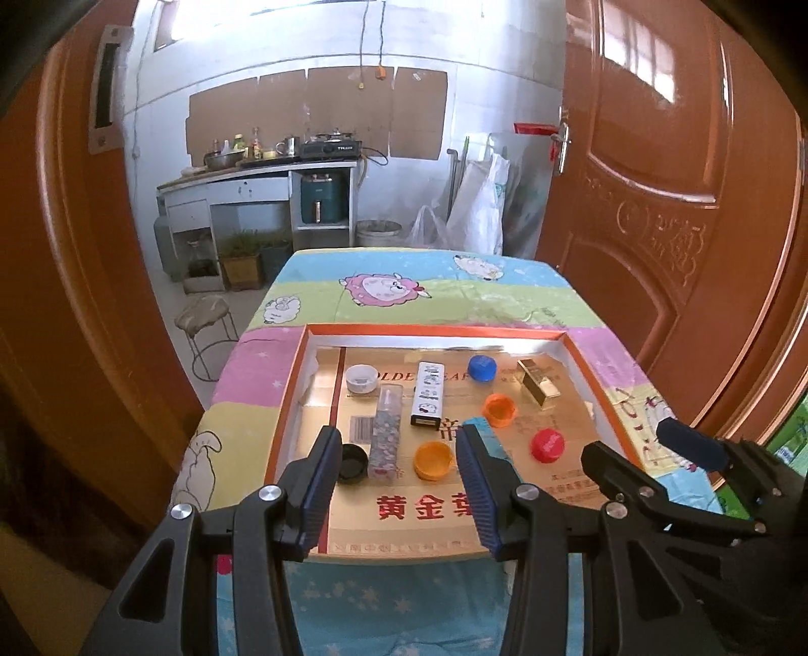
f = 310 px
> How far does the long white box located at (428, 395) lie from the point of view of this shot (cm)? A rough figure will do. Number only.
26
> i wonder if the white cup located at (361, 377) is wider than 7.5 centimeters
No
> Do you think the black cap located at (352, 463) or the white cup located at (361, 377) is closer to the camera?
black cap
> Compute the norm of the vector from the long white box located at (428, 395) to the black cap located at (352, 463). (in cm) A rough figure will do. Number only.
9
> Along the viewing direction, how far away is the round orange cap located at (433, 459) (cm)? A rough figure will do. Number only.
22
